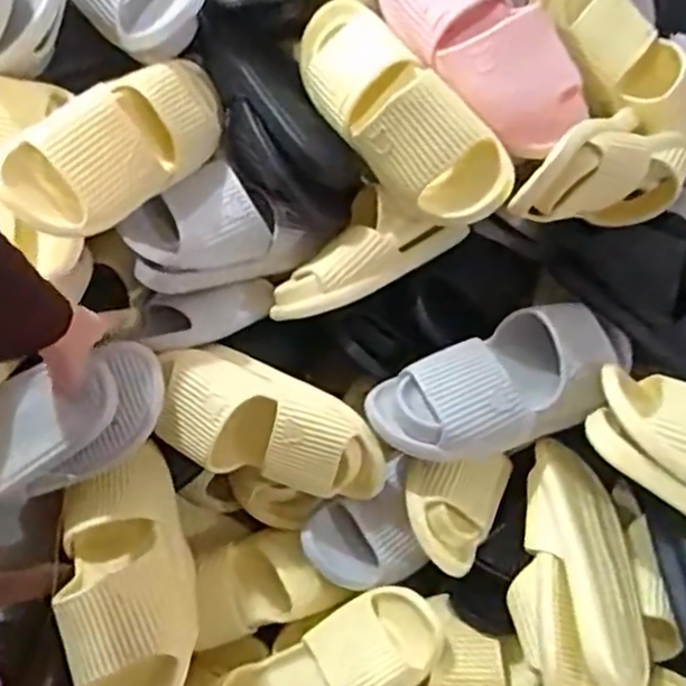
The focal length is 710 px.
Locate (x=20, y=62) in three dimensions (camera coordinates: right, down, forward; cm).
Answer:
(-30.4, -26.5, 67.1)

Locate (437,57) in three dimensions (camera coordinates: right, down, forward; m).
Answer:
(0.095, -0.285, 0.711)

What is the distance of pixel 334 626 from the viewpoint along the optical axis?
0.736m

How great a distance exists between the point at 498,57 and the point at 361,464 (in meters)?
0.422

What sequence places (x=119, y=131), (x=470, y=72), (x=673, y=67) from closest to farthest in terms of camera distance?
(x=119, y=131) → (x=470, y=72) → (x=673, y=67)

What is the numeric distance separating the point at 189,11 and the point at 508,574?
2.169 feet

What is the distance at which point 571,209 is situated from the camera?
708 millimetres

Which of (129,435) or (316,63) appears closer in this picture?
(129,435)

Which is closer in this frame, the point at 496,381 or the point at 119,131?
the point at 119,131

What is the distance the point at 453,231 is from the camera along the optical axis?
2.579 ft

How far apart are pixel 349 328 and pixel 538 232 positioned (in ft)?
0.851

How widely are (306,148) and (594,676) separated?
0.569 m

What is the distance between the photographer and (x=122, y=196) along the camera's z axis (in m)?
0.663

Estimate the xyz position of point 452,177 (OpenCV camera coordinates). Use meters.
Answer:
(0.104, -0.157, 0.678)

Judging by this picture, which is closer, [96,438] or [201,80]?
[96,438]

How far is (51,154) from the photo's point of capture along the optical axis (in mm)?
603

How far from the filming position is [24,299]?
1.728 ft

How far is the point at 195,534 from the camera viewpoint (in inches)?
33.16

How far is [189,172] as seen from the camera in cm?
71.3

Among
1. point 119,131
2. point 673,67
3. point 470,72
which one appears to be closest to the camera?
point 119,131

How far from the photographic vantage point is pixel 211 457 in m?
0.714

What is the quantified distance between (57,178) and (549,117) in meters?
0.463

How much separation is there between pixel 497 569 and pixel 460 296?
30.9 centimetres
